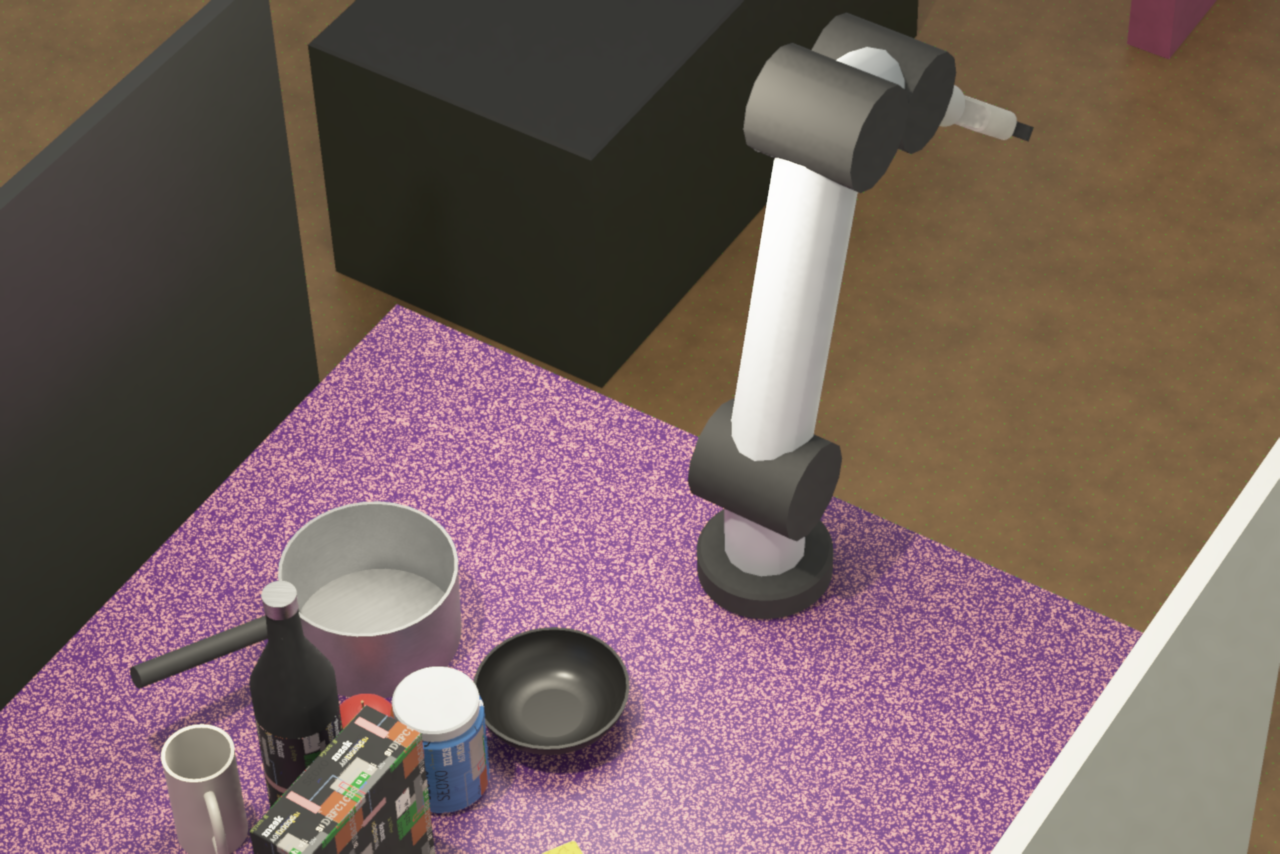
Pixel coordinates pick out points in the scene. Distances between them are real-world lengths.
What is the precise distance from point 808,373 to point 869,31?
32.9 cm

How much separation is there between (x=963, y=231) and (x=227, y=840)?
2.070m

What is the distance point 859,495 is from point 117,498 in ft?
4.249

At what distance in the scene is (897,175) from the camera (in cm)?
493.6

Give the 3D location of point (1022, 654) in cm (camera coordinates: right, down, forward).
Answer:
(36.5, 21.7, 322.7)

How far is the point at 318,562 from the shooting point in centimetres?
327.9

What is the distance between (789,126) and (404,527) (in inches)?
23.29

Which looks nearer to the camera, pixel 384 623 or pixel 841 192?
pixel 841 192

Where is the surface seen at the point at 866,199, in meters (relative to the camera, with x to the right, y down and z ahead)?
(0.328, -0.329, 4.901)

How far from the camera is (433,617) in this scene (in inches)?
124.59

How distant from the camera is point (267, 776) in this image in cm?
305.2

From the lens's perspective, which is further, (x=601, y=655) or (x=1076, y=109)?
(x=1076, y=109)

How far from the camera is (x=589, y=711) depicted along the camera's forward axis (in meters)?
3.187

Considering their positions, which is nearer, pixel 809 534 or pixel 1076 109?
pixel 809 534

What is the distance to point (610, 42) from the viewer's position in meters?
4.500

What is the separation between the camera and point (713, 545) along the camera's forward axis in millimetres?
3287

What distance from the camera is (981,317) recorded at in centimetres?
472.6

